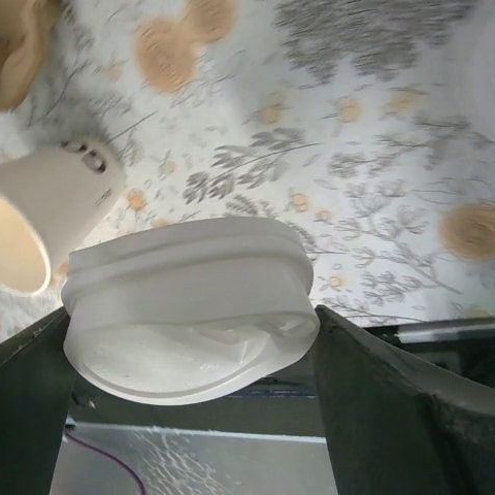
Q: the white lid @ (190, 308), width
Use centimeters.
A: 6.7
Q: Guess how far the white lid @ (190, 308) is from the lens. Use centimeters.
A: 11.6
